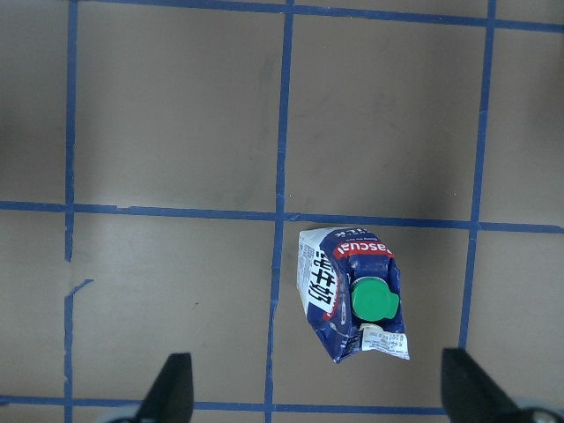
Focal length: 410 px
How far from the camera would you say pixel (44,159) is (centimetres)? Around 46.9cm
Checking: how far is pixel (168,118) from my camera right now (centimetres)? Around 47.0cm
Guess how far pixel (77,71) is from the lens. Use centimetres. Around 46.1cm
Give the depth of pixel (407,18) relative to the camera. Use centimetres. Around 47.1cm
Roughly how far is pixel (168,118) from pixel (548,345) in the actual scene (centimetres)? Around 54.4cm
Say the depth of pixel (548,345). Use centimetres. Around 51.5cm
